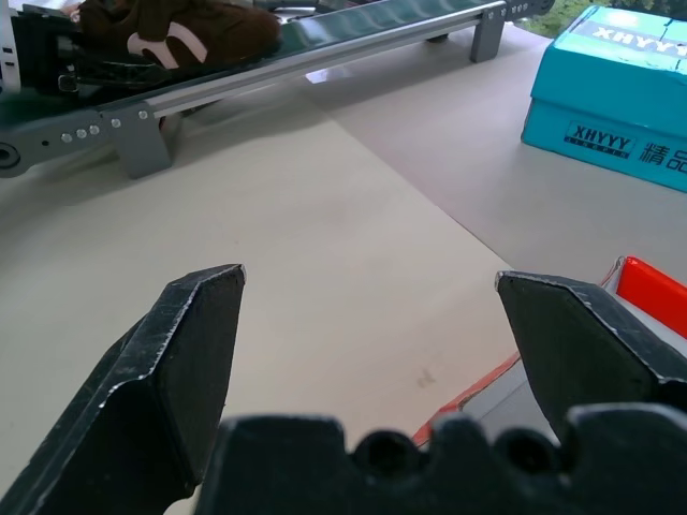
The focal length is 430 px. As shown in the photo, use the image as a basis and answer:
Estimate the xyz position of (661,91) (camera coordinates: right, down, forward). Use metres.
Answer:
(0.256, -0.131, 0.335)

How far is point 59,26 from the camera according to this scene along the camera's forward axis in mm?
290

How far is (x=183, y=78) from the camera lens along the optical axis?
0.344 meters

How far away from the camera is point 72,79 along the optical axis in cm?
30.4

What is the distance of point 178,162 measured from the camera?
14.98 inches

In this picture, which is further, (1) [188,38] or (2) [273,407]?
(1) [188,38]

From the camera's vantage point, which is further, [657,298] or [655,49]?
[655,49]

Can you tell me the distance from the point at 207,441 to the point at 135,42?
1.111 feet

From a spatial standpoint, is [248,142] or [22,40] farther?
[248,142]

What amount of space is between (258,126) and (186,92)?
3.70 inches

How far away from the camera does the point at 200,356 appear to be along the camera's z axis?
0.071 m

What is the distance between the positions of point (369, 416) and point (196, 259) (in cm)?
16.1

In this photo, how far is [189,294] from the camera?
73mm

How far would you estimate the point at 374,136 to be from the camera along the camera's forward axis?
1.352ft

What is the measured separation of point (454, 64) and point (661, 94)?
0.257m

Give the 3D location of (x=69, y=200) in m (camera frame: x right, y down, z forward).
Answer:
(-0.223, -0.046, 0.349)

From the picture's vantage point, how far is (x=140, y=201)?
0.344 metres
